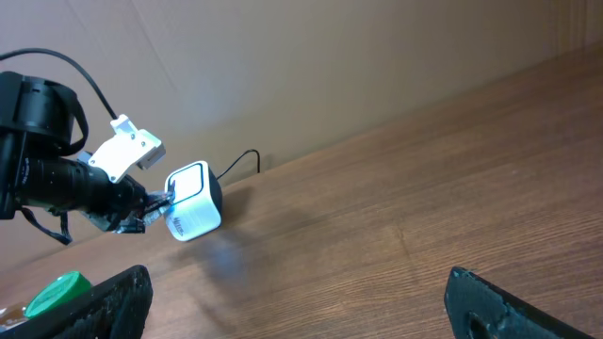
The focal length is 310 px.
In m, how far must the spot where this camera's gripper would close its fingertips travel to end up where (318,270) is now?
0.266

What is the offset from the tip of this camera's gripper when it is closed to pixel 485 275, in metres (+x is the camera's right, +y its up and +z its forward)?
(0.163, -0.058, 0.169)

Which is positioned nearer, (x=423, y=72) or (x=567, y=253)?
(x=567, y=253)

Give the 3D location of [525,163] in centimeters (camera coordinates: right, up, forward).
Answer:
(26.9, 0.6, 35.9)

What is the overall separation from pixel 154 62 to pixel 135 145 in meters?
0.253

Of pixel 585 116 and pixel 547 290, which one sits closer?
pixel 547 290

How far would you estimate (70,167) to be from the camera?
0.333 metres

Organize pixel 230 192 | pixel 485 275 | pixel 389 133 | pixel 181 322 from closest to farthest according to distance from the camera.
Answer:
pixel 485 275
pixel 181 322
pixel 389 133
pixel 230 192

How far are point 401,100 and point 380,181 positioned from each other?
0.763 ft

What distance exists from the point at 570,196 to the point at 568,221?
37 millimetres

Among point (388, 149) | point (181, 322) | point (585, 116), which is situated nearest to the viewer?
point (181, 322)

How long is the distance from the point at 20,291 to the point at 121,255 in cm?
25.7

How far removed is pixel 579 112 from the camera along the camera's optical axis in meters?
0.399

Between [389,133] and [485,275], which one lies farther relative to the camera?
[389,133]

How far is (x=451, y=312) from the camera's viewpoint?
0.298 feet

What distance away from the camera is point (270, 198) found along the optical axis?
540 mm

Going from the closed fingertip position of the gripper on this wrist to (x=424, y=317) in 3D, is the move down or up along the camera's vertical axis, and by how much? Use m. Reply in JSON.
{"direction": "down", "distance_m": 0.090}

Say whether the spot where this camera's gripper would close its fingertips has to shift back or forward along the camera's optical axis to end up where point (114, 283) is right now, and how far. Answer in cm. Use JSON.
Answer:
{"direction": "back", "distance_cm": 1.7}

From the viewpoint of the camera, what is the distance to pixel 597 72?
46.5 cm

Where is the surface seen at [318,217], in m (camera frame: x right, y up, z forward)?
(0.029, -0.070, 0.432)

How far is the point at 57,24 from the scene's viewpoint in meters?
0.537

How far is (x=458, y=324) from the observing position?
0.087m

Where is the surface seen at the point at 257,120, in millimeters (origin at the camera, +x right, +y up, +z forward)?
(-83, 98, 618)

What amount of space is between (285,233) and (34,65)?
574 millimetres

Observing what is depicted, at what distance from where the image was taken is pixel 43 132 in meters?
0.298

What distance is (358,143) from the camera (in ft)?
1.917

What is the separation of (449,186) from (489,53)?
1.129ft
